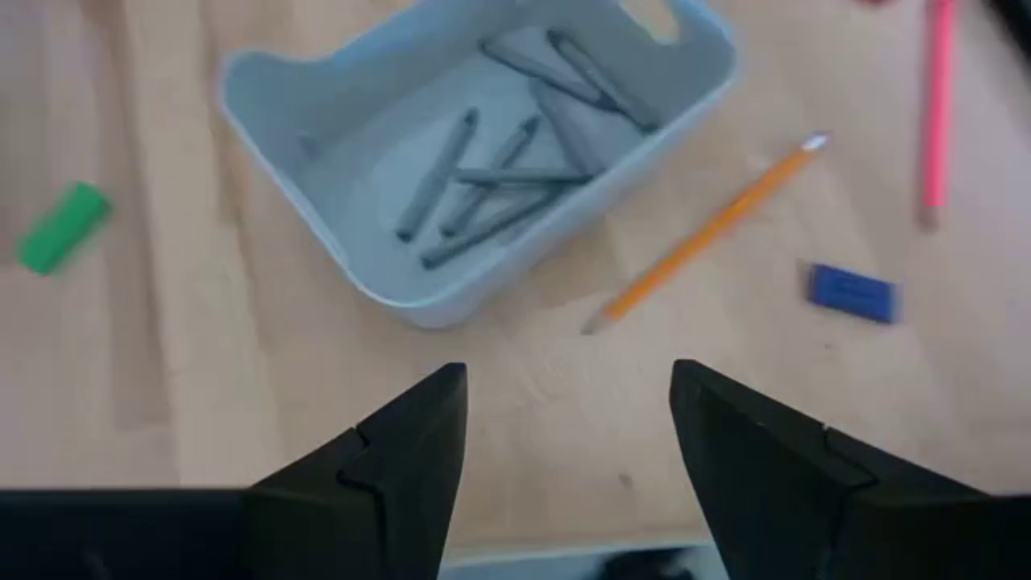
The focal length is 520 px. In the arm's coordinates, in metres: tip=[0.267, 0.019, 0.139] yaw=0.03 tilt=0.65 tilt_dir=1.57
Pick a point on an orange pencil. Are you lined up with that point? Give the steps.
Orange pencil: pixel (638, 290)
Going straight down, the gripper lands at: (532, 419)
Gap right in the image ≈ 0.056 m
Gap up in the image ≈ 0.065 m
Image right, in the arm's axes = (cos(yaw), sin(yaw)) = (cos(0.03), sin(0.03)) = (1.000, 0.030)
Image up, in the arm's axes = (-sin(yaw), cos(yaw)) = (-0.030, 1.000)
Move = gap right · image right + gap up · image up = 0.056 · (1.000, 0.030) + 0.065 · (-0.030, 1.000) = (0.054, 0.067) m
Goal = tip + move = (0.267, 0.019) + (0.054, 0.067) = (0.321, 0.086) m
Length of the move = √(0.054² + 0.067²) = 0.086 m
Lined up (within 0.02 m)? 0.086 ≥ 0.02, so no
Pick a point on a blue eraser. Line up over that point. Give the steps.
Blue eraser: pixel (849, 292)
Going straight down, the gripper lands at: (532, 419)
Gap right in the image ≈ 0.169 m
Gap up in the image ≈ 0.065 m
Image right, in the arm's axes = (cos(yaw), sin(yaw)) = (cos(0.03), sin(0.03)) = (1.000, 0.030)
Image up, in the arm's axes = (-sin(yaw), cos(yaw)) = (-0.030, 1.000)
Move = gap right · image right + gap up · image up = 0.169 · (1.000, 0.030) + 0.065 · (-0.030, 1.000) = (0.167, 0.070) m
Goal = tip + move = (0.267, 0.019) + (0.167, 0.070) = (0.434, 0.089) m
Length of the move = √(0.167² + 0.070²) = 0.181 m
Already lined up (within 0.02 m)? 0.181 ≥ 0.02, so no
